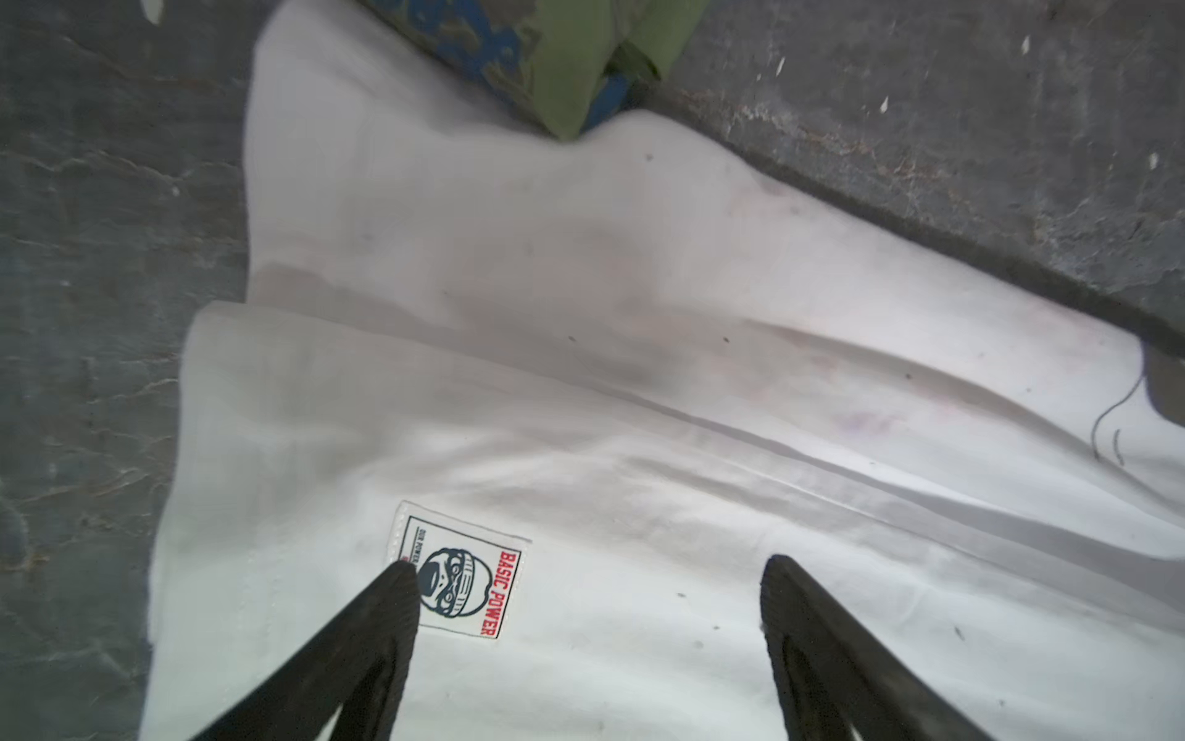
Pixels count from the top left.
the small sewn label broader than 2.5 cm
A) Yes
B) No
A)
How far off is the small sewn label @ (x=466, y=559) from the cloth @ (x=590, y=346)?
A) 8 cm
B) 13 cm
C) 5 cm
A)
